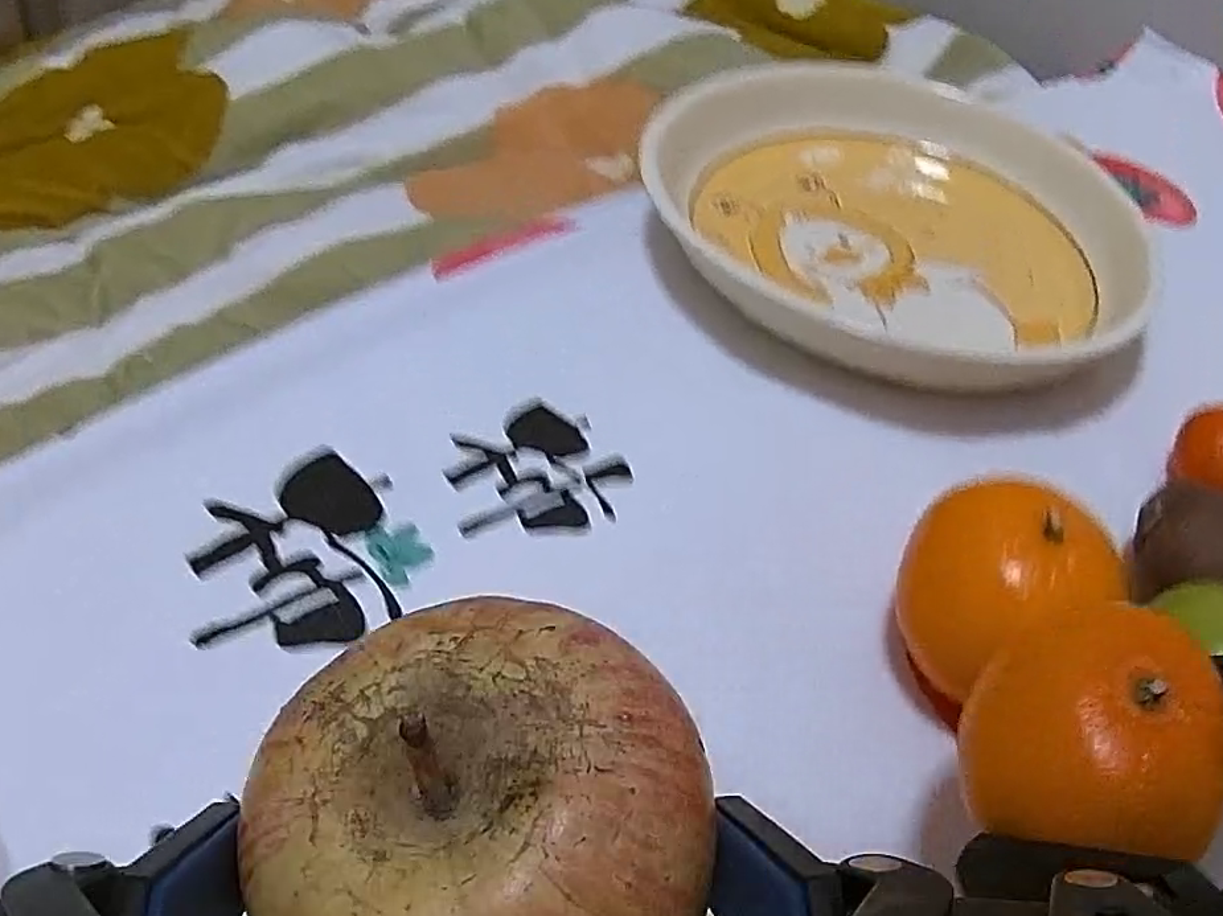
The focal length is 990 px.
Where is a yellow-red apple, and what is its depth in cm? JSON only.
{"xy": [477, 834], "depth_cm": 11.8}
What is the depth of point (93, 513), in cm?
29.5
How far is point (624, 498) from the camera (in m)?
0.279
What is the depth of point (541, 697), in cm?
12.7
